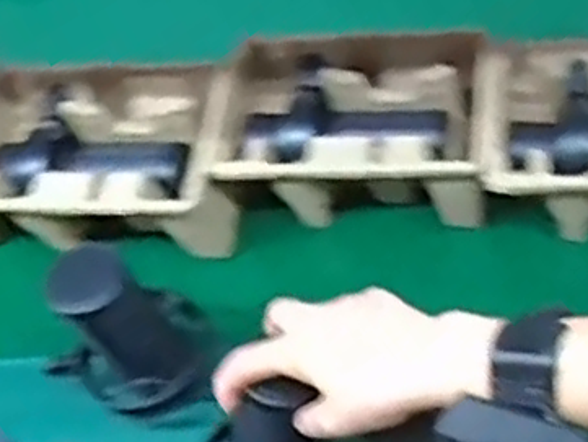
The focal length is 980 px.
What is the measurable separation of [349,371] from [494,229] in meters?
0.332

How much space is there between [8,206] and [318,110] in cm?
26.0

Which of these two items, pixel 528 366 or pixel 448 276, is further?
pixel 448 276

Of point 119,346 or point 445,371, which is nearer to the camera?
point 445,371

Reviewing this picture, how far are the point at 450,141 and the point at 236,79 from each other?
0.192m

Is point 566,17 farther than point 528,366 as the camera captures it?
Yes

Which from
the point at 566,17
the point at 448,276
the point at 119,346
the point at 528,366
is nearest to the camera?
the point at 528,366

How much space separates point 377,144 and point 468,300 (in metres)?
0.202

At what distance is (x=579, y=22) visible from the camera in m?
1.844

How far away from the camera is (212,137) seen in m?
0.820

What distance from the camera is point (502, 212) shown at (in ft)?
2.692

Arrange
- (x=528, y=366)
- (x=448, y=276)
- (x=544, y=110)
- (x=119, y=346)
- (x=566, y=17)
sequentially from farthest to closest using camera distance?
(x=566, y=17) → (x=448, y=276) → (x=544, y=110) → (x=119, y=346) → (x=528, y=366)

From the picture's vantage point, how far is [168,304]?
2.591 feet

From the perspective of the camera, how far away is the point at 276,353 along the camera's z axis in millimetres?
576

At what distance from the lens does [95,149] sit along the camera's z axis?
87.1cm

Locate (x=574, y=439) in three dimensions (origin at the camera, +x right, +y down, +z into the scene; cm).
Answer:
(13.0, 10.3, 44.8)

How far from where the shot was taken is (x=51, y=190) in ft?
2.734

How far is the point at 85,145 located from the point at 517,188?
14.78 inches

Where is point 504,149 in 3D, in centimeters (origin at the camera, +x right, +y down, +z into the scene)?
(16.2, -5.6, 74.9)

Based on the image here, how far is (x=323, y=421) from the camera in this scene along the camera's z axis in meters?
0.568

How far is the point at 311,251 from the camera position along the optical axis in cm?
91.1

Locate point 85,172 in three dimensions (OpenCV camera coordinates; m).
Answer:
(-0.164, -0.040, 0.829)

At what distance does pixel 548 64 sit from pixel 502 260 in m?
0.178
